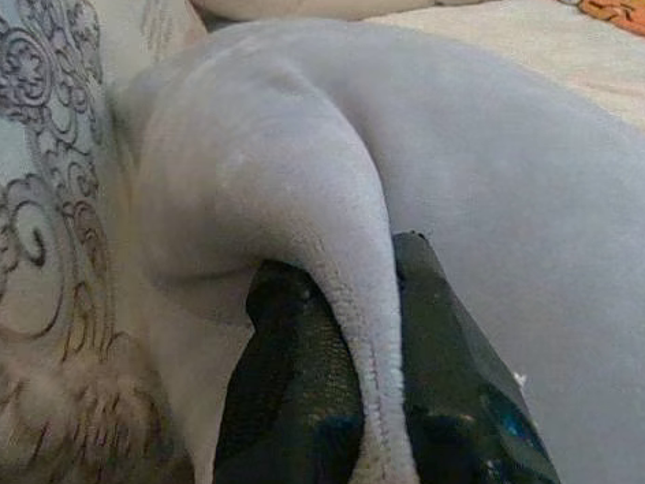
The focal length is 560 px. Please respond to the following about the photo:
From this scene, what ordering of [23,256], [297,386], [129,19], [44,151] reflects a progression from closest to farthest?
[297,386], [23,256], [44,151], [129,19]

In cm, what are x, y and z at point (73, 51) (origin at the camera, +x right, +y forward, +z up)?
(-11.5, 25.0, 8.7)

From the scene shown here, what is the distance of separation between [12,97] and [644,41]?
990 millimetres

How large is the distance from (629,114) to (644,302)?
0.720 m

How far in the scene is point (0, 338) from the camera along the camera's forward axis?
136 mm

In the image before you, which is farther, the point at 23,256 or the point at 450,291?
the point at 23,256

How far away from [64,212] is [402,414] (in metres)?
0.172

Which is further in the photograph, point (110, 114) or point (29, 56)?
point (110, 114)

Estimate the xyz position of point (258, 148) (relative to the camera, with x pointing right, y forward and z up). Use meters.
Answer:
(-0.010, 0.091, 0.015)

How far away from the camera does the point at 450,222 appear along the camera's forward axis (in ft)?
0.370

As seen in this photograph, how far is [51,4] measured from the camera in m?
0.235

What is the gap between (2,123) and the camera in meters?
0.168

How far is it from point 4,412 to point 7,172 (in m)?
0.077

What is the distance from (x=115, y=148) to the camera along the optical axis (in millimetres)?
277

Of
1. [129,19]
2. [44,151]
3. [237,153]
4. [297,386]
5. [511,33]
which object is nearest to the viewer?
[297,386]

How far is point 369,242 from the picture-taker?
71 millimetres

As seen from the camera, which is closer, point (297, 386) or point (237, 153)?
point (297, 386)

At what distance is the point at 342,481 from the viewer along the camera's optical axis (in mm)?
60

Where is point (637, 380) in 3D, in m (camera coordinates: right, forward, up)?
(0.051, 0.092, -0.022)

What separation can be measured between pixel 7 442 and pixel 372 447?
93 mm

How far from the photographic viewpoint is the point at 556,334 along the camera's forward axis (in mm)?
97

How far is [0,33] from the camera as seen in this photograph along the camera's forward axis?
18.2cm
